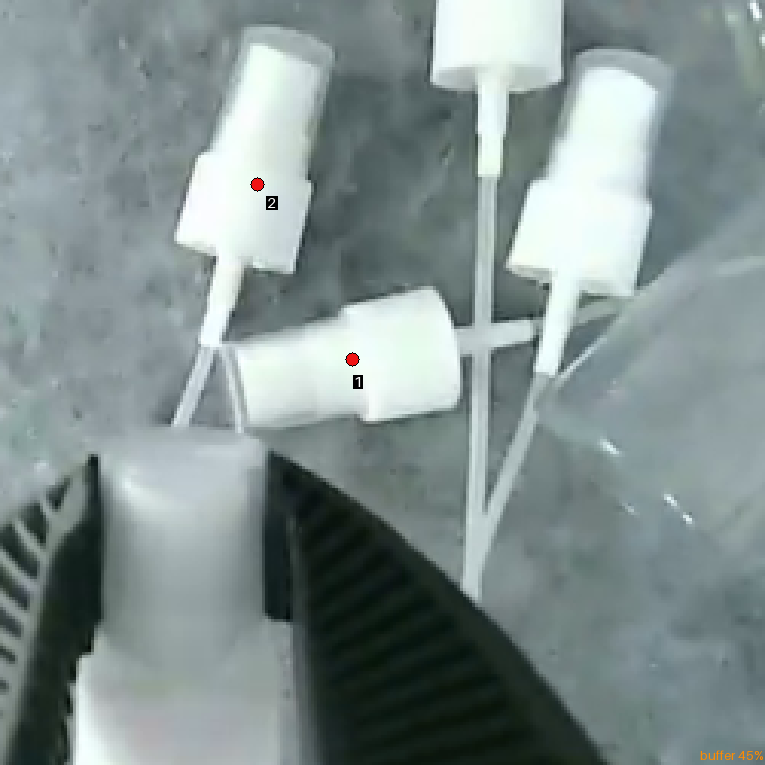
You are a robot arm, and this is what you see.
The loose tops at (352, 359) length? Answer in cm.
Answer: 3.8 centimeters.
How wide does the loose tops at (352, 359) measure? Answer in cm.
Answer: 1.8 centimeters.
